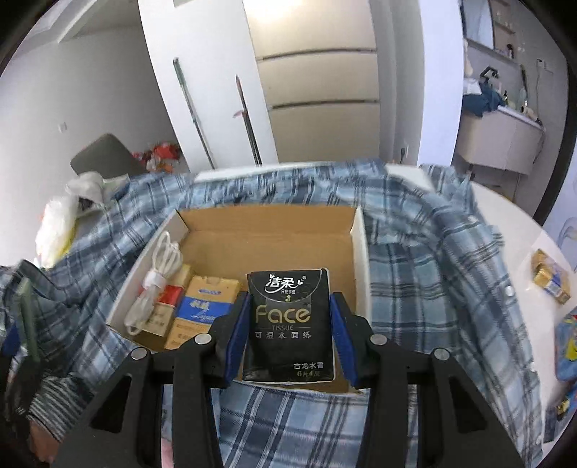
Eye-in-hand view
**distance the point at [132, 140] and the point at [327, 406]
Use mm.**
3220 millimetres.

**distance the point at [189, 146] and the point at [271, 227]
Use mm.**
1719 millimetres.

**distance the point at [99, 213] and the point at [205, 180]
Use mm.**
258 millimetres.

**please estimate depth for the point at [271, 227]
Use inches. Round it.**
11 inches.

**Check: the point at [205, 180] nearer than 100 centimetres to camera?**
Yes.

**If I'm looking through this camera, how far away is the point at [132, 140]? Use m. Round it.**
2.15 metres.

